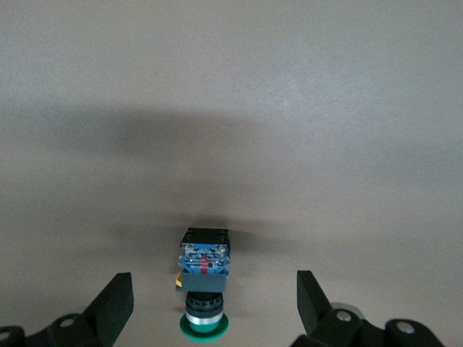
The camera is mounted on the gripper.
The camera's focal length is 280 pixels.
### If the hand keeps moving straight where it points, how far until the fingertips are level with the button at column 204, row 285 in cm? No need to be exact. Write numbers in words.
three centimetres

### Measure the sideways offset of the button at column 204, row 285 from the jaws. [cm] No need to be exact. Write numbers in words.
left one centimetre

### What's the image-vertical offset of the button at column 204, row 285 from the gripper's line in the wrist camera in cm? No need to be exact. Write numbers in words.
down two centimetres

